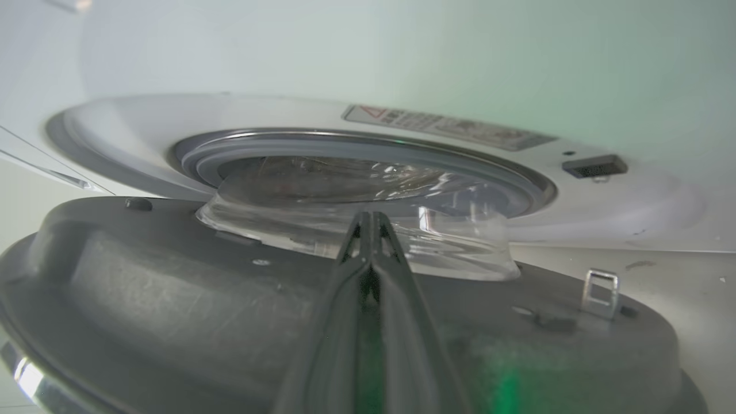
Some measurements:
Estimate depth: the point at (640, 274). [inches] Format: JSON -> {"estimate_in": 18.3}
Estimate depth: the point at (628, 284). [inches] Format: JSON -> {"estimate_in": 18.7}
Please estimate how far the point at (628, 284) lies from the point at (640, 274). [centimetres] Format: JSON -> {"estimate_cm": 2.6}
